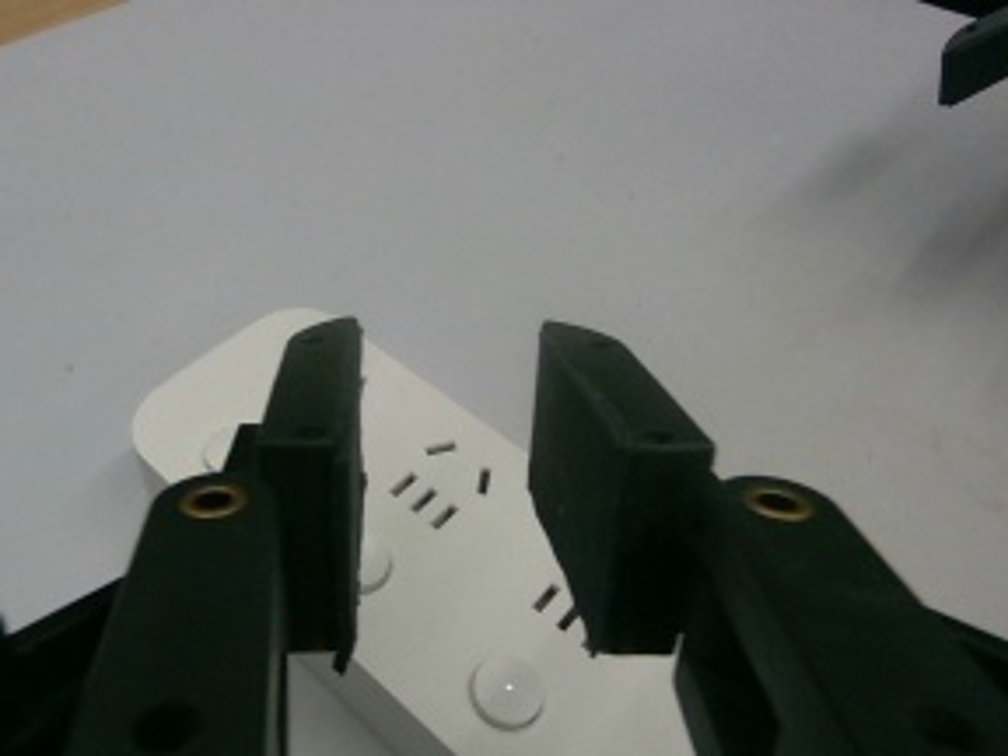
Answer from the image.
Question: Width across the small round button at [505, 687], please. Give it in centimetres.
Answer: 1.4 cm

